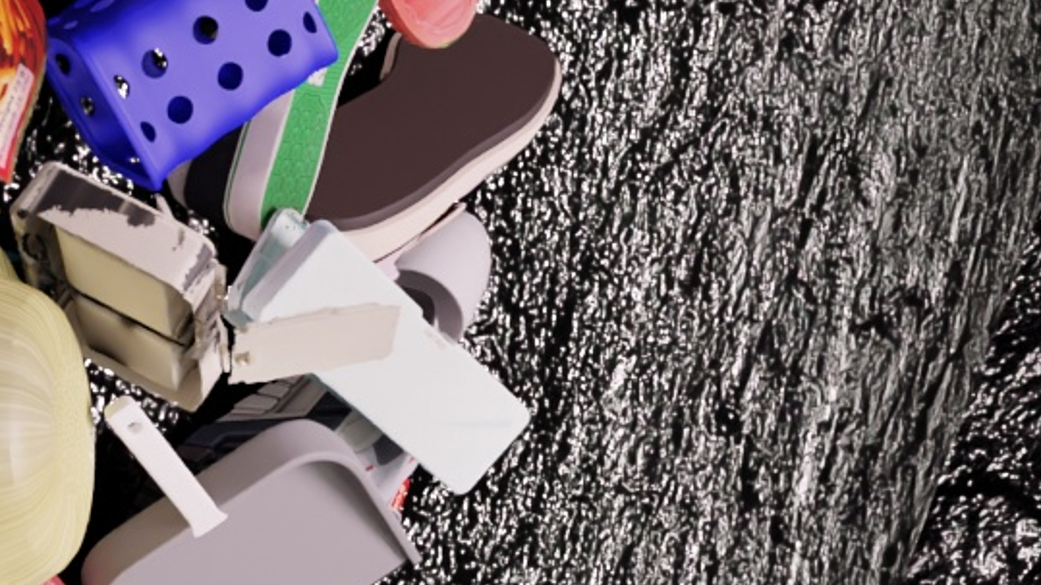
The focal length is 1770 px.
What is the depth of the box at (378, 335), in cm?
97.4
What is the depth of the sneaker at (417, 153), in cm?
112.6
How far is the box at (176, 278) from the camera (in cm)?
85.4
